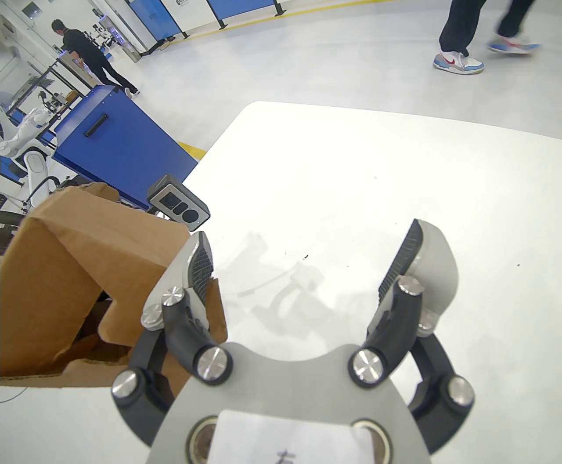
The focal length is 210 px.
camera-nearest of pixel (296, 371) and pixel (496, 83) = pixel (296, 371)
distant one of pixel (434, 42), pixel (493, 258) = pixel (434, 42)
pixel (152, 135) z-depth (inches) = 43.7
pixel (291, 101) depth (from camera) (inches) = 69.7
